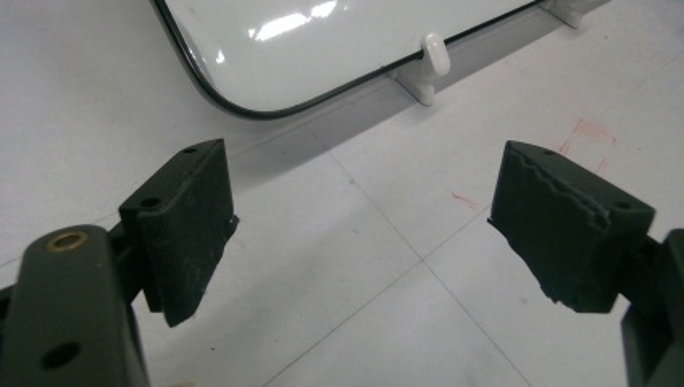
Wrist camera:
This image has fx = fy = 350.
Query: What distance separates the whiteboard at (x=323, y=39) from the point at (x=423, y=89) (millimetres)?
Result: Close to 73 mm.
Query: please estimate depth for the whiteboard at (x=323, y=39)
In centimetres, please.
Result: 15.6 cm or so.
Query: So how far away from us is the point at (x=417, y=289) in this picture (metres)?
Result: 0.149 m, roughly.
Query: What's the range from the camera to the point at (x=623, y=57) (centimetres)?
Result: Approximately 26.9 cm.
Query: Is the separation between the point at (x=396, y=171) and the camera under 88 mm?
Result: no
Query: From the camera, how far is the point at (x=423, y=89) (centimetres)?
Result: It's roughly 20.3 cm from the lens.
